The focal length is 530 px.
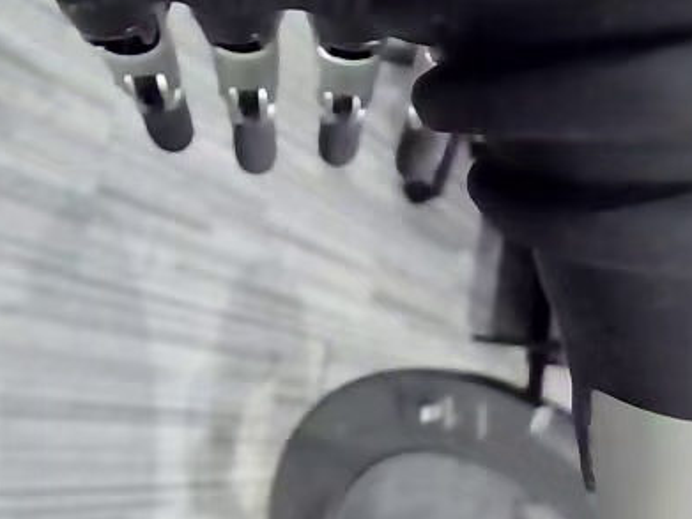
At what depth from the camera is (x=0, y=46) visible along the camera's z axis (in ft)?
1.838

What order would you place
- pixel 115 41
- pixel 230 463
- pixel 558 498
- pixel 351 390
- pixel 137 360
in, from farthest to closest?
pixel 230 463
pixel 137 360
pixel 351 390
pixel 558 498
pixel 115 41

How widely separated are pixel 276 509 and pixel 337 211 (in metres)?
0.637

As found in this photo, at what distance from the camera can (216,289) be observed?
806 millimetres

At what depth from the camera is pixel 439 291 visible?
4.582 feet

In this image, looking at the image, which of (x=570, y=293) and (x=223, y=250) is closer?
(x=570, y=293)

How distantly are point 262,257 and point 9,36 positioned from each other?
0.465m

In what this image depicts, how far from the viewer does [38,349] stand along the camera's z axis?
0.593 meters

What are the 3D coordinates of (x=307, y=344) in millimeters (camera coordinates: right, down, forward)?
(-74, 155, 975)

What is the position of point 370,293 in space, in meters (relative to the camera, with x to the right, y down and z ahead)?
(0.049, 0.071, 1.146)

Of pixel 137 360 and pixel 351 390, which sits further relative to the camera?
pixel 137 360

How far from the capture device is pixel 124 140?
680 mm

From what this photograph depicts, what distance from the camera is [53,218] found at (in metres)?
0.606

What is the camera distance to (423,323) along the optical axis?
1.326 metres

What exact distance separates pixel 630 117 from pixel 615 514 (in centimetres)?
5.1

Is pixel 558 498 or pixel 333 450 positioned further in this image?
pixel 333 450

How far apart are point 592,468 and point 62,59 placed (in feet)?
2.328

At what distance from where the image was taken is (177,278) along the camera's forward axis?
74.8cm

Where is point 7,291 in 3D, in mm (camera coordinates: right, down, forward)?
(-377, 35, 567)

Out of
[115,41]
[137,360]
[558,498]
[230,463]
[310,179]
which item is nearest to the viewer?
[115,41]

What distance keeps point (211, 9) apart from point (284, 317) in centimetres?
84.7

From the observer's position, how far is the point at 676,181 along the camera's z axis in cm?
5.0
